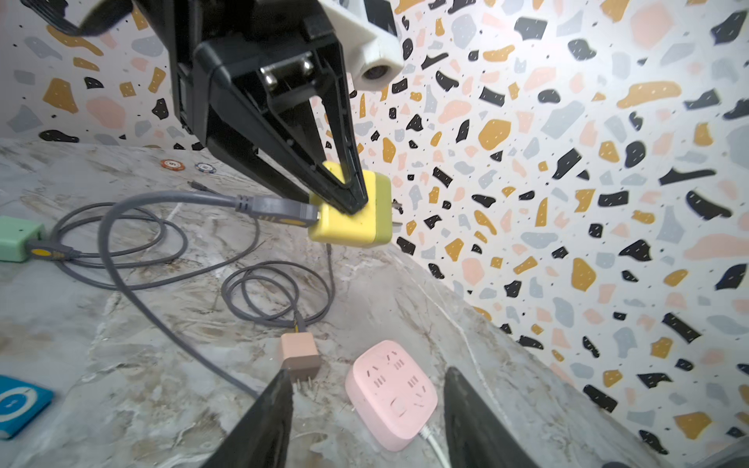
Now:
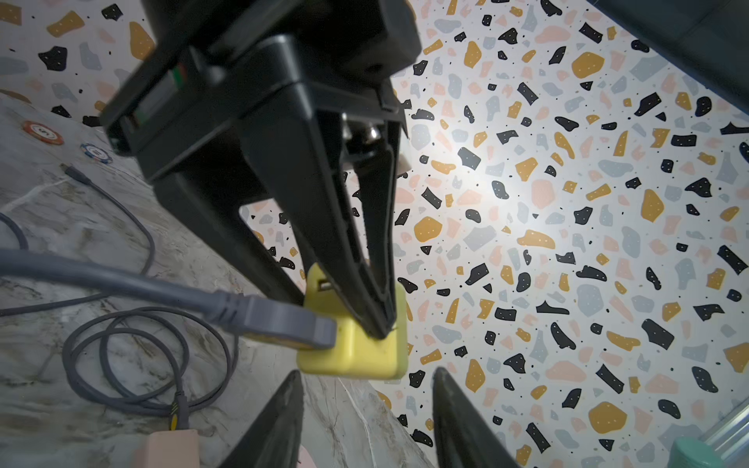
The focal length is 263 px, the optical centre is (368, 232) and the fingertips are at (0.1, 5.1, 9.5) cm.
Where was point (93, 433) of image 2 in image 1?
[251, 337]
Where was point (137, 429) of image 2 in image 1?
[276, 335]
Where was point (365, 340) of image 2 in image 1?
[339, 216]
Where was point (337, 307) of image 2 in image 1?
[316, 198]
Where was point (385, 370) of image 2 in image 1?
[362, 236]
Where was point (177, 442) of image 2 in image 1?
[299, 339]
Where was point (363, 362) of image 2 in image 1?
[338, 229]
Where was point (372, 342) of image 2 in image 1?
[346, 217]
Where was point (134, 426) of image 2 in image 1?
[274, 333]
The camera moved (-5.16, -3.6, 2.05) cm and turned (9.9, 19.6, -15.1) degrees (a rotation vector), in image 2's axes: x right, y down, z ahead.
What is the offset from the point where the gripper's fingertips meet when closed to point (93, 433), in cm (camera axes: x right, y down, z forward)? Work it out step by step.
In image 1: (251, 337)
Lens distortion: small
Without the rotation = (251, 337) rotated by (-9.9, -19.6, 15.1) degrees = (53, 372)
Shift in y = 372 − 433 = -61 px
Pixels from centre = 372 − 232 = 140 px
Depth = (focal length × move down − pixels from centre × move ahead) ÷ shift = (263 × (-3.6) − 140 × 2.05) ÷ (-61) = (-946.8 − 287) ÷ (-61) = -1233.8 ÷ (-61) = 20.2 cm
Right of the camera ≈ -21.2 cm
Down from the camera ≈ 14.5 cm
Offset = (right, down, depth) − fingertips = (-21.2, 14.5, 20.2) − (0.1, 5.1, 9.5) = (-21.3, 9.4, 10.7) cm
Is that point where the fingertips would close? no
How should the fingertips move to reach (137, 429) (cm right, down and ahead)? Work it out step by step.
In image 1: (276, 335)
Lens distortion: small
Without the rotation = (276, 335) rotated by (-9.9, -19.6, 15.1) degrees = (98, 373)
Shift in y = 373 − 429 = -56 px
Pixels from centre = 373 − 232 = 141 px
Depth = (focal length × move down − pixels from centre × move ahead) ÷ shift = (263 × (-3.6) − 141 × 2.05) ÷ (-56) = (-946.8 − 289.05) ÷ (-56) = -1235.85 ÷ (-56) = 22.1 cm
Right of the camera ≈ -19.4 cm
Down from the camera ≈ 15.5 cm
Offset = (right, down, depth) − fingertips = (-19.4, 15.5, 22.1) − (0.1, 5.1, 9.5) = (-19.5, 10.4, 12.6) cm
Is that point where the fingertips would close? no
